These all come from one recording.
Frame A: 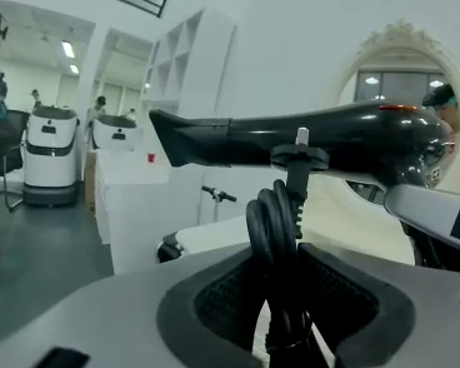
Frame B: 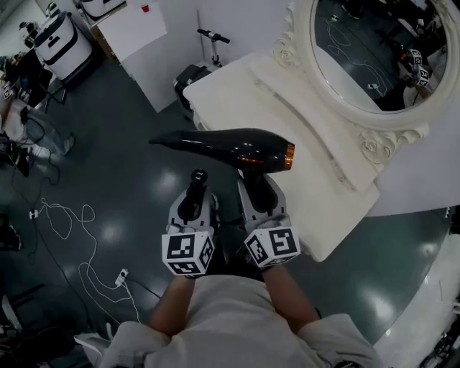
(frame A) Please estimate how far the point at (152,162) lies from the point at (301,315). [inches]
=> 63
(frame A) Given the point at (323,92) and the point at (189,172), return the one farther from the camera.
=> point at (189,172)
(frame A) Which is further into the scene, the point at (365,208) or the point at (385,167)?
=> point at (365,208)
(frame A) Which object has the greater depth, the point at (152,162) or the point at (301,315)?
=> point at (152,162)
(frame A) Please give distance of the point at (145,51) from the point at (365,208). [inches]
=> 134
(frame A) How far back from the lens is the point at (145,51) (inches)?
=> 98
